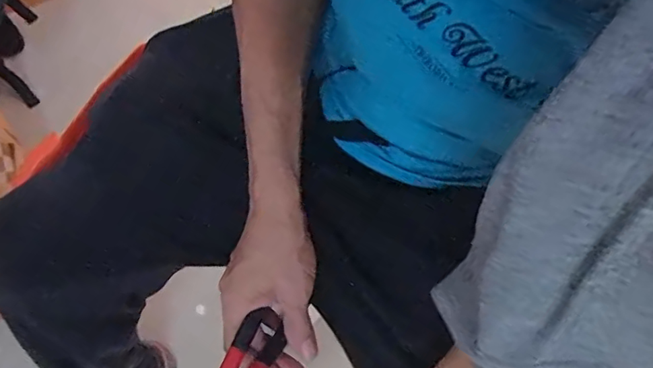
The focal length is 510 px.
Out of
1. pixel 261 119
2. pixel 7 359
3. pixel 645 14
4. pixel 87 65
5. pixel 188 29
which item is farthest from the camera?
pixel 87 65

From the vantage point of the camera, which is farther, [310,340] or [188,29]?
[188,29]

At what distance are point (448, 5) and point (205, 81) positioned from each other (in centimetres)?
26.6

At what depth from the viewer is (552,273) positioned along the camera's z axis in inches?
9.06

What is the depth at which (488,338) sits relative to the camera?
0.265m

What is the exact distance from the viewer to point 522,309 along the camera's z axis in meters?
0.248

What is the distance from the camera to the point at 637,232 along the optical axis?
198 millimetres

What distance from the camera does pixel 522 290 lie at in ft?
0.793

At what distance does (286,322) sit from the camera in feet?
1.349

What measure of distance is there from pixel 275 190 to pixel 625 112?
249mm

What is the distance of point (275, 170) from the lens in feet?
1.276

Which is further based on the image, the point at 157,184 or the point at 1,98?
the point at 1,98

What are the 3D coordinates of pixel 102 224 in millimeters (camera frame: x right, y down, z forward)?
(-225, 40, 478)

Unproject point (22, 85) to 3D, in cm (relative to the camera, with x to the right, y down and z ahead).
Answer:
(-67.7, -22.2, 105.2)

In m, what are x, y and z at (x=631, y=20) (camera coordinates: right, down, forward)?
(0.083, -0.045, 0.165)

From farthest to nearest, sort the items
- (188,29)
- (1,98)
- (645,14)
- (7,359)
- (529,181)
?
(1,98) > (7,359) > (188,29) > (529,181) > (645,14)

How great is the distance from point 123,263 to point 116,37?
0.981m

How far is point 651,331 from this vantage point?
0.715 ft

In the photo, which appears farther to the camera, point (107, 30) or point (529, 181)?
point (107, 30)

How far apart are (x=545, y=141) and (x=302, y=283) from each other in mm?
239

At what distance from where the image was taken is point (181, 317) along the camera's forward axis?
2.820 feet

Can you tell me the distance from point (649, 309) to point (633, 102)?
8.5 centimetres
